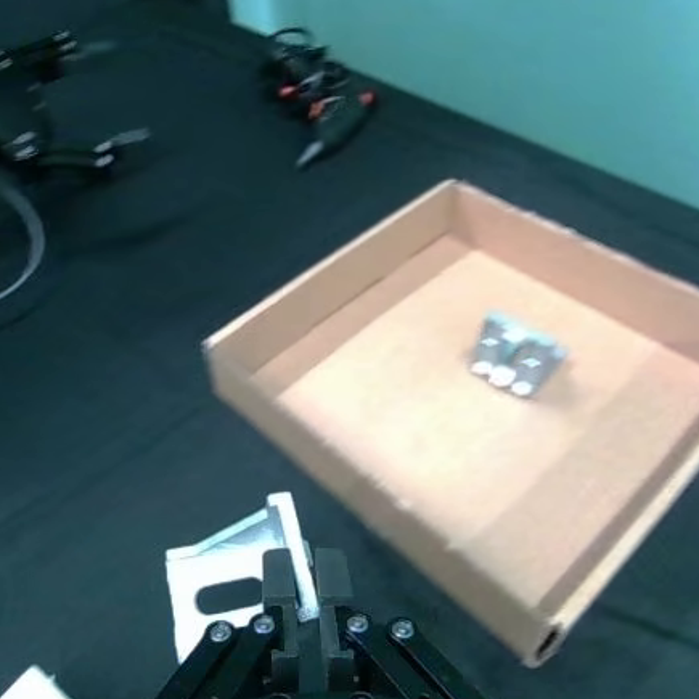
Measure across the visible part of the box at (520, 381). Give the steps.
Physical span ≈ 20.5 cm
Edges: (357, 239), (667, 510)
Span in pixels = sqrt((667 - 357)^2 + (510 - 239)^2) = 412 px
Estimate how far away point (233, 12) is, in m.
1.06
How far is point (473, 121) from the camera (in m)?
0.52
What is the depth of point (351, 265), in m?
0.37
